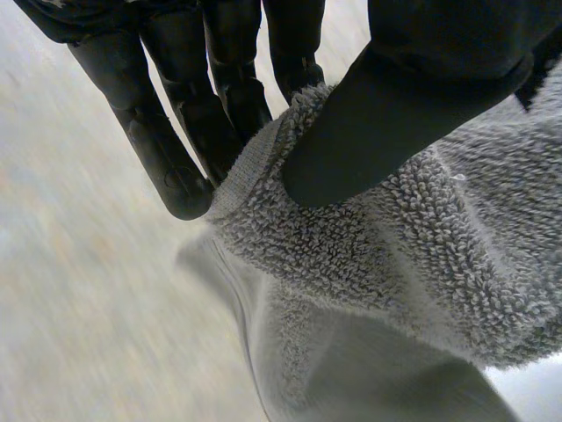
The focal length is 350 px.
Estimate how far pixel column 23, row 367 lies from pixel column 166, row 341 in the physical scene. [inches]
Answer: approx 8.2 in
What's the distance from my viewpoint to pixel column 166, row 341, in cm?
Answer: 58.2 cm or so.
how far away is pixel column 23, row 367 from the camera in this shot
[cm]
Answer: It's about 52.3 cm away.
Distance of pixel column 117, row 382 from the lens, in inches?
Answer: About 21.7 in.
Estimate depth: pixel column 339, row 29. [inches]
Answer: The depth is 32.1 in.
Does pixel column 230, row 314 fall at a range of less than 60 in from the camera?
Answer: Yes.
